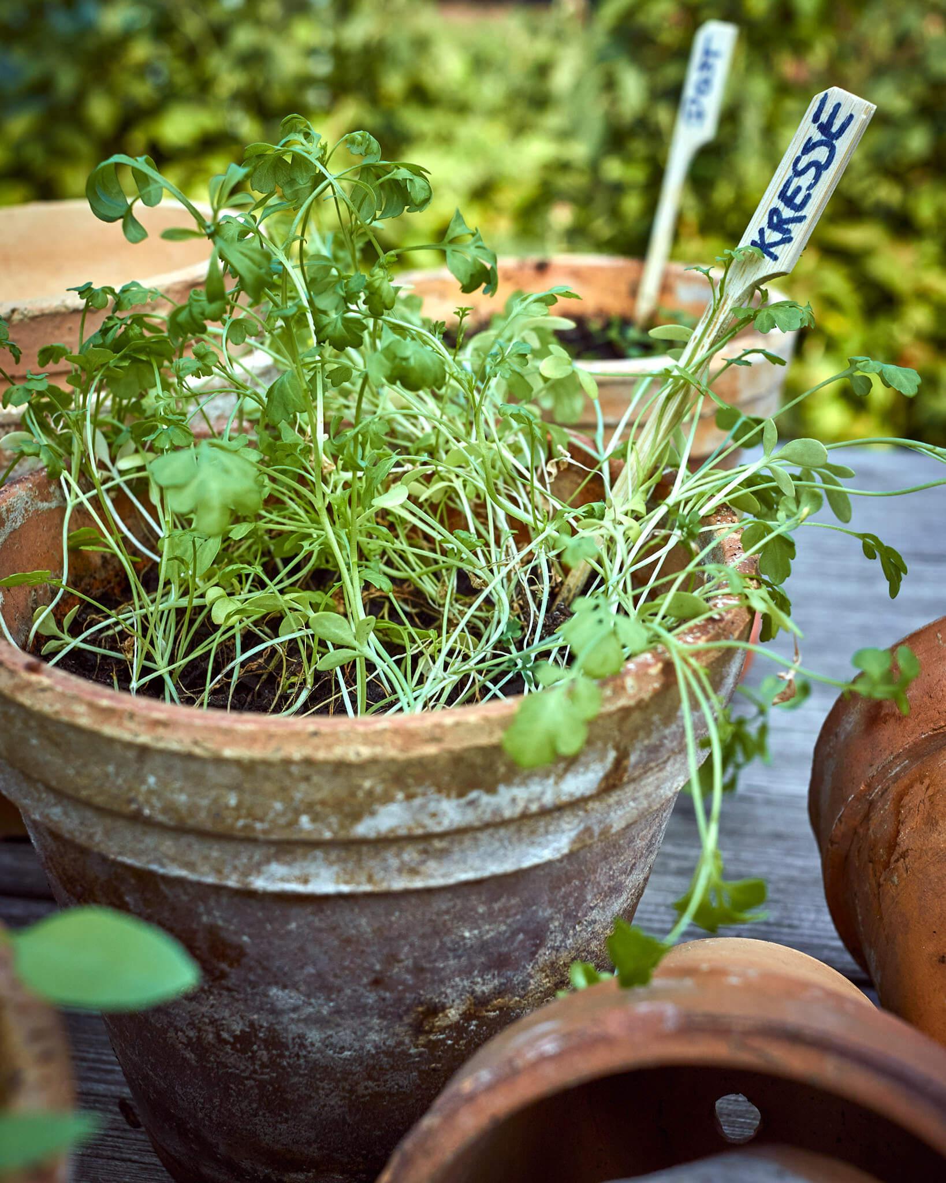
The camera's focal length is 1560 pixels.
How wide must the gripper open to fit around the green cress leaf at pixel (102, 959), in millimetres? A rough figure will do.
14 millimetres
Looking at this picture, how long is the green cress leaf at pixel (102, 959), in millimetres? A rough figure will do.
25 millimetres
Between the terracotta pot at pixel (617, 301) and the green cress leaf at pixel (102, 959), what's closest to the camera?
the green cress leaf
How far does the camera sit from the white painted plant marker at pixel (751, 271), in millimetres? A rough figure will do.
314 millimetres
